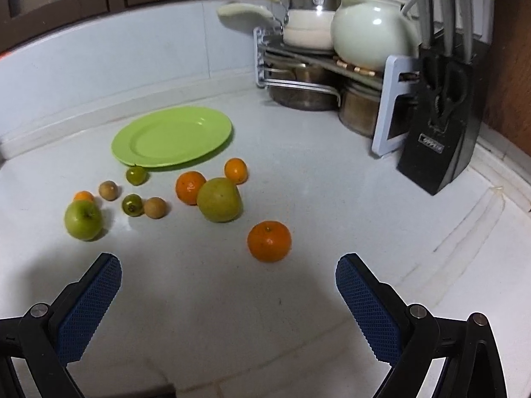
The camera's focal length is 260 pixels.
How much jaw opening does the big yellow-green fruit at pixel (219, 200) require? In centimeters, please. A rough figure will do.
5 cm
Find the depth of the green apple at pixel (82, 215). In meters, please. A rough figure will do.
0.27 m
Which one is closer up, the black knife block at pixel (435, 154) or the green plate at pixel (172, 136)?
the black knife block
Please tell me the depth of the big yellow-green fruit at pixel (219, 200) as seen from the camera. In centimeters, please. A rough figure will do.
28 cm
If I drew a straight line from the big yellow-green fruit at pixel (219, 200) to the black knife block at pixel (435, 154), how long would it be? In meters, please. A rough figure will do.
0.31 m
